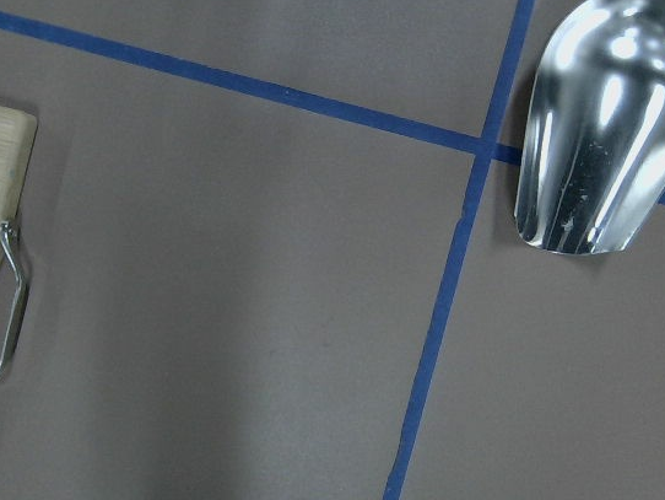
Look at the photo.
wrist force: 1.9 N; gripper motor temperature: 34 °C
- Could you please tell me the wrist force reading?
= 1.9 N
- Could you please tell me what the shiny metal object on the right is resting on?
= It is resting on a grey surface marked with blue lines.
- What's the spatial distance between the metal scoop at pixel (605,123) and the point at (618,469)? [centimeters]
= 21.5
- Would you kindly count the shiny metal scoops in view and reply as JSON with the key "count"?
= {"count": 1}
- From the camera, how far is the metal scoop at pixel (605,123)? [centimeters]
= 32.4
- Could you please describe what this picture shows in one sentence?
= A grey surface crossed by blue lines holds a shiny metal scoop at the upper right and, partly in view at the left edge, an object with a pale handle and a bent metal wire.
